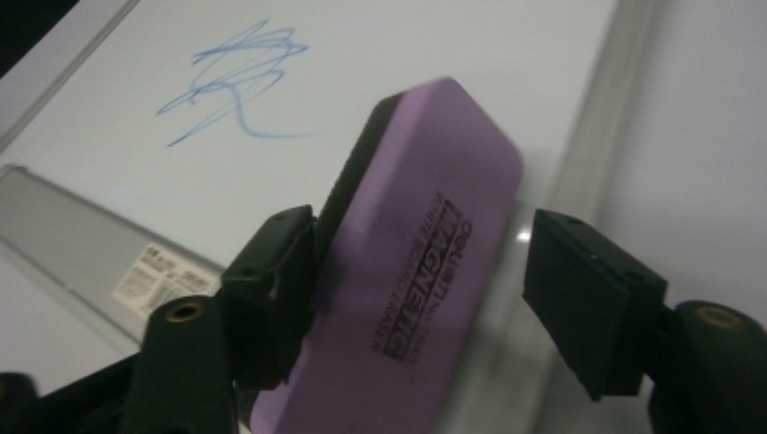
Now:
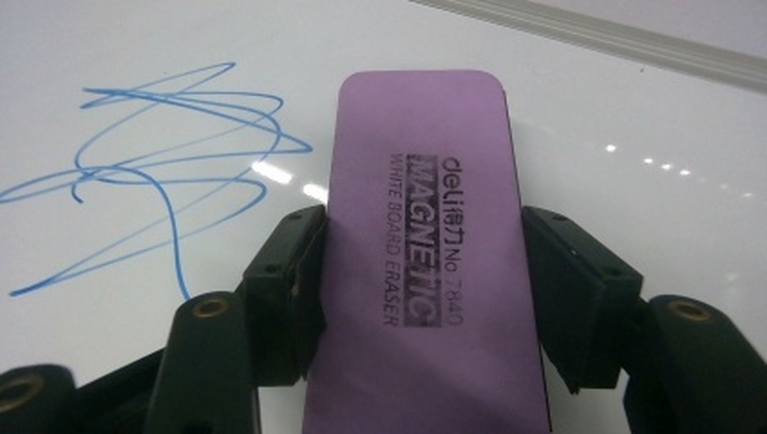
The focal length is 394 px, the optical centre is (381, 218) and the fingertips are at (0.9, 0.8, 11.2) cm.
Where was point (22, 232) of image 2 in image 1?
[171, 122]
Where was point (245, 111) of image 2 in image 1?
[273, 41]
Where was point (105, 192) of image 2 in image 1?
[206, 96]
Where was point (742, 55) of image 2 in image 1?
out of view
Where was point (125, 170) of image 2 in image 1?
[215, 84]
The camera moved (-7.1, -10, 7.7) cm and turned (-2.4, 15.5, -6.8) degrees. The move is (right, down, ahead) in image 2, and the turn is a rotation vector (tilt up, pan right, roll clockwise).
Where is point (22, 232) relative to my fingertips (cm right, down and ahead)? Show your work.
Match in image 1: (171, 122)
Lens distortion: small
With the camera's turn undone = (171, 122) rotated by (2.4, -15.5, 6.8) degrees = (21, 44)
Disparity in y = 44 − 232 = -188 px
Pixels from centre = 44 − 218 = -174 px
Depth = (focal length × move down − pixels from centre × move ahead) ÷ disparity = (394 × (-10) − (-174) × 7.7) ÷ (-188) = (-3940 − (-1339.8)) ÷ (-188) = -2600.2 ÷ (-188) = 13.8 cm
Right of the camera = (x − centre x) × depth ÷ focal length = (22 − 381) × 13.8 ÷ 394 = -12.6 cm
Down from the camera = (y − centre y) × depth ÷ focal length = (232 − 218) × 13.8 ÷ 394 = 0.5 cm
Offset = (right, down, depth) − fingertips = (-12.6, 0.5, 13.8) − (0.9, 0.8, 11.2) = (-13.5, -0.3, 2.6) cm
Between the fingers? no
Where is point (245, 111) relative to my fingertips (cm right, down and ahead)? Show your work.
Match in image 1: (273, 41)
Lens distortion: small
With the camera's turn undone = (273, 41) rotated by (2.4, -15.5, 6.8) degrees = (169, -21)
Disparity in y = -21 − 111 = -132 px
Pixels from centre = -21 − 218 = -239 px
Depth = (focal length × move down − pixels from centre × move ahead) ÷ disparity = (394 × (-10) − (-239) × 7.7) ÷ (-132) = (-3940 − (-1840.3)) ÷ (-132) = -2099.7 ÷ (-132) = 15.9 cm
Right of the camera = (x − centre x) × depth ÷ focal length = (245 − 381) × 15.9 ÷ 394 = -5.5 cm
Down from the camera = (y − centre y) × depth ÷ focal length = (111 − 218) × 15.9 ÷ 394 = -4.3 cm
Offset = (right, down, depth) − fingertips = (-5.5, -4.3, 15.9) − (0.9, 0.8, 11.2) = (-6.4, -5.1, 4.7) cm
Between the fingers? no
